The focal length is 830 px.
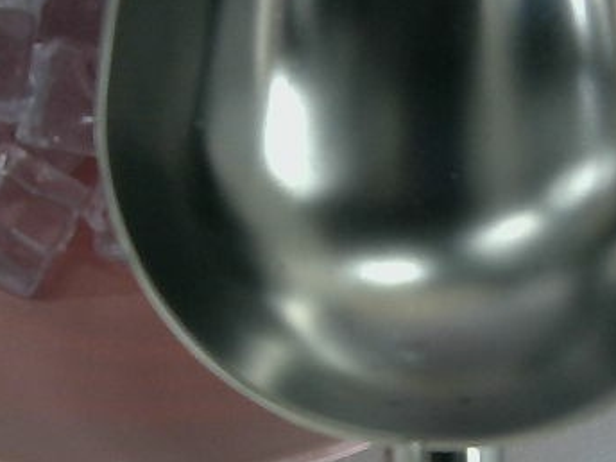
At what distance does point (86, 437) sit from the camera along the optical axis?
16.2 cm

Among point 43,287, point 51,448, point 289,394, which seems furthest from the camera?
point 43,287

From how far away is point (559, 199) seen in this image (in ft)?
0.430

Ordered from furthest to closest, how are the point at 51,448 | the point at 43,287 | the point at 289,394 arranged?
1. the point at 43,287
2. the point at 51,448
3. the point at 289,394

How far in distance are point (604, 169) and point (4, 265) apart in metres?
0.128

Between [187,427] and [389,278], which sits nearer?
[389,278]

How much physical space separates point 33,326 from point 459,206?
10.0cm

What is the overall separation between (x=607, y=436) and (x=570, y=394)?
167 millimetres

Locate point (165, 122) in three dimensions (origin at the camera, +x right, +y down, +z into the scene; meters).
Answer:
(-0.022, -0.017, 0.129)

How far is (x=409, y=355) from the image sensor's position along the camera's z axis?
12.6 centimetres

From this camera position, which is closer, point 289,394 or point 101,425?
point 289,394

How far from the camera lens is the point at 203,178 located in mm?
131

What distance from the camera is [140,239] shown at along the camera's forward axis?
0.124 meters

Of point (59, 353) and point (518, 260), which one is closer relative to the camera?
point (518, 260)

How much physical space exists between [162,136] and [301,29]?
2.8cm

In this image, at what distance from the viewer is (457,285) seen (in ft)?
0.426

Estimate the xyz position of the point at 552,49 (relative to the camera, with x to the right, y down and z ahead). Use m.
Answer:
(0.040, -0.030, 0.132)

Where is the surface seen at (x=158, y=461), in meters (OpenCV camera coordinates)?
(-0.028, 0.043, 0.158)

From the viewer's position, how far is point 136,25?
4.91 inches

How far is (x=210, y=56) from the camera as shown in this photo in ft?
0.431

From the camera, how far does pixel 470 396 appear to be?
0.405 feet
